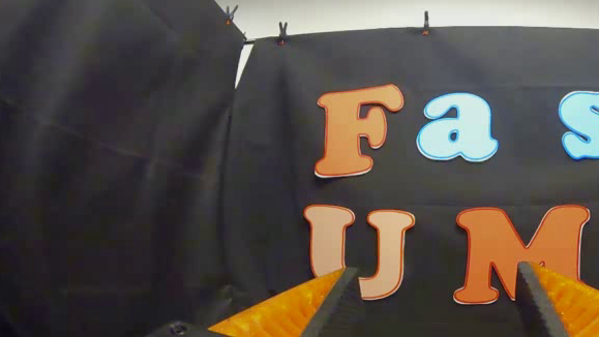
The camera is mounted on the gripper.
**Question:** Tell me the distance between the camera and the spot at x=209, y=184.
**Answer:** 91.2 cm

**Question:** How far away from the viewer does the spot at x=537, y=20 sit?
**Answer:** 92.7 cm

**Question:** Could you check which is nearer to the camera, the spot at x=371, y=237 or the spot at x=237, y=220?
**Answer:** the spot at x=371, y=237

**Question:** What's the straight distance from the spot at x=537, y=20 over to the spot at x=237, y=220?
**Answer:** 139.5 cm

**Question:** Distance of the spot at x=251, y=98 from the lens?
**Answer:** 97.6 cm

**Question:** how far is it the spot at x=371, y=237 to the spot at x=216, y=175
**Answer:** 47.3 cm

